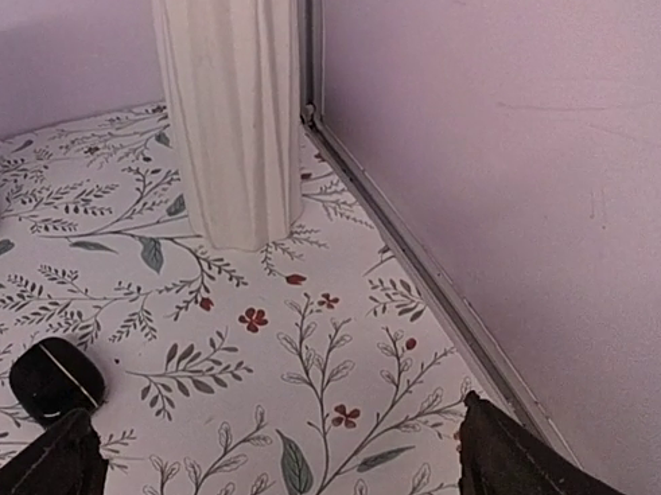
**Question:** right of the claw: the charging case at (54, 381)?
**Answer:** no

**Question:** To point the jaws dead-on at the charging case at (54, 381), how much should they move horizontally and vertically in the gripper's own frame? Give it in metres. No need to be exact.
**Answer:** left 0.11 metres / down 0.08 metres

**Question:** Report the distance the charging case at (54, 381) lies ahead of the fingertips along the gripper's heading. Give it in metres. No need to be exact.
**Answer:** about 0.08 metres

